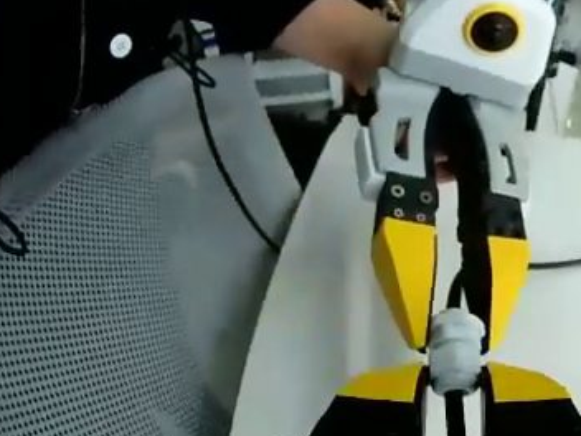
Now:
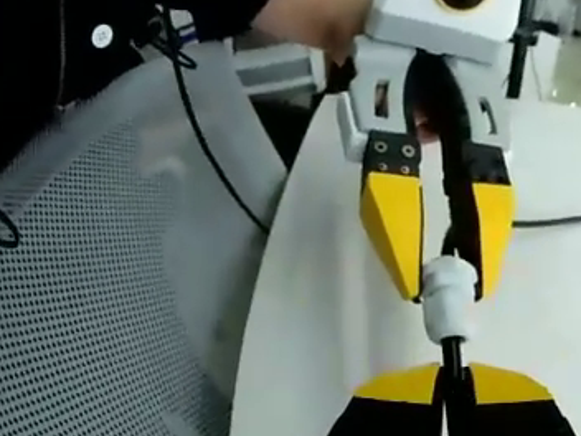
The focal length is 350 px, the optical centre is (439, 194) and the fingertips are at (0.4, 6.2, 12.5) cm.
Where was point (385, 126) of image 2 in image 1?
[404, 168]
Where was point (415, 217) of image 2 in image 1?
[427, 268]
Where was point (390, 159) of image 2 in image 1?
[407, 205]
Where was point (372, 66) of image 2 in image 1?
[394, 102]
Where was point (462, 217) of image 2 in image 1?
[475, 266]
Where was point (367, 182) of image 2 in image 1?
[381, 226]
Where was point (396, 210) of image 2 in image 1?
[410, 260]
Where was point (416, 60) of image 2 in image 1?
[440, 98]
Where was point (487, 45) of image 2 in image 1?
[514, 89]
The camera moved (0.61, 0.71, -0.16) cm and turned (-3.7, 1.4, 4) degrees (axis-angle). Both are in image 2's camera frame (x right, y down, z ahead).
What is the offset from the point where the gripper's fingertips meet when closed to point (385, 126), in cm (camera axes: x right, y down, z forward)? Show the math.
Match in image 1: (404, 168)
Lens distortion: too large to triangulate
Depth ≈ 15.0 cm
Right of the camera = (x - centre x) × depth / focal length = (385 - 439) × 15.0 / 350 = -2.3 cm
Down from the camera = (y - centre y) × depth / focal length = (126 - 194) × 15.0 / 350 = -2.9 cm
Offset = (right, down, depth) - fingertips = (-2.3, -2.9, 15.0) - (0.4, 6.2, 12.5) = (-2.7, -9.1, 2.5) cm
Is that point where the fingertips would close? no
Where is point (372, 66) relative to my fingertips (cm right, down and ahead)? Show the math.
Match in image 1: (394, 102)
Lens distortion: too large to triangulate
Depth ≈ 16.0 cm
Right of the camera ≈ -3.3 cm
Down from the camera ≈ -6.2 cm
Offset = (right, down, depth) - fingertips = (-3.3, -6.2, 16.0) - (0.4, 6.2, 12.5) = (-3.7, -12.4, 3.5) cm
Is that point where the fingertips would close? no
